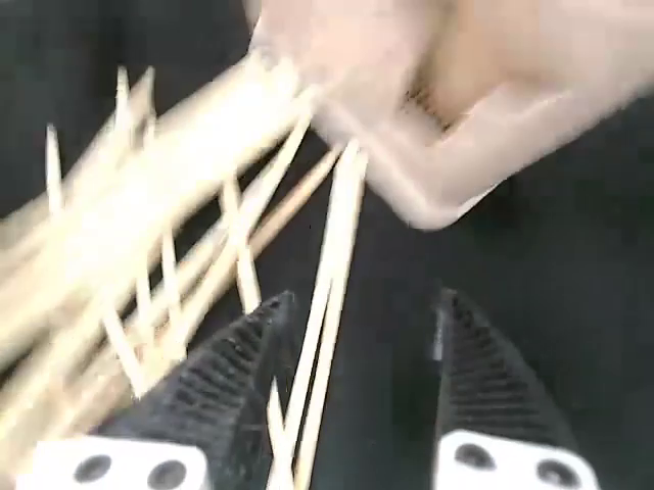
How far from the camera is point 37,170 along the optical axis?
0.221 meters

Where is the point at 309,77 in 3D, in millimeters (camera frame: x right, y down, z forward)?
(-6, -75, 216)

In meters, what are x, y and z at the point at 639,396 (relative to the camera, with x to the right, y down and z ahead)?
(0.151, 0.075, 0.220)

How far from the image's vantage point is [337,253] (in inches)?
8.80

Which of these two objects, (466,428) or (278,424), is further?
(278,424)

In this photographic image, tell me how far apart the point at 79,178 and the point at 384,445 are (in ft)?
0.618

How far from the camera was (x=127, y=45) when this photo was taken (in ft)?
0.785

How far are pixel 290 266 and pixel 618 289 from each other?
163 mm

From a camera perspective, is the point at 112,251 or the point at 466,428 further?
the point at 112,251

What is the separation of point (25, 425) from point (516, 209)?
246mm

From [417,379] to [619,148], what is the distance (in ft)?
0.540

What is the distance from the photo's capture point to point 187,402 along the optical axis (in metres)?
0.092

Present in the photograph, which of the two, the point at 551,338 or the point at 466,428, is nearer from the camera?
the point at 466,428

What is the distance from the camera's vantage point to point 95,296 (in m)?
0.209

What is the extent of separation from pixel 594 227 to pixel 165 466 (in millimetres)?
234

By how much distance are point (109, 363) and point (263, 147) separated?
0.399 feet

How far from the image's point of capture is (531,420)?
85 millimetres

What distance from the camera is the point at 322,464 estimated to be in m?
0.205

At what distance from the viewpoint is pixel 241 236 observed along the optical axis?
221 millimetres

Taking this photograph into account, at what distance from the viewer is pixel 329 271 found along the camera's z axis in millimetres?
221

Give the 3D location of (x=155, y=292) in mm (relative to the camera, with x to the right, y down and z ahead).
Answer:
(-75, 25, 212)
